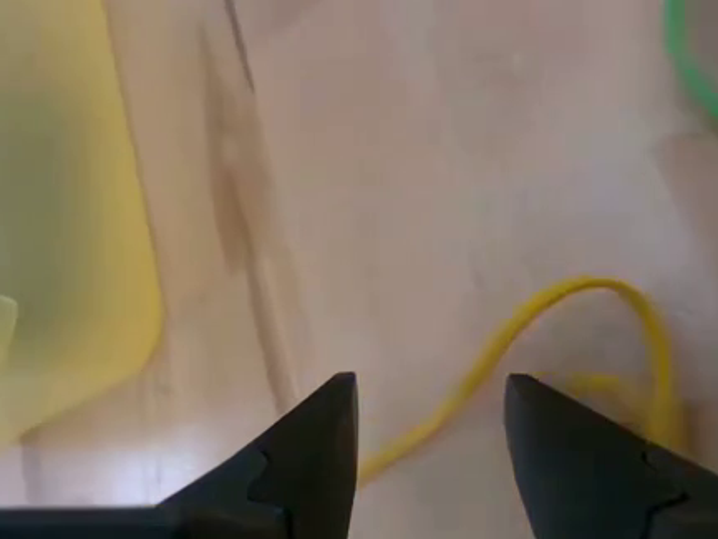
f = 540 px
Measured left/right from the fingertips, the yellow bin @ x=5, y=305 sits 9.4 cm left.
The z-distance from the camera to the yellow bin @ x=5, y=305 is 11.8 cm.
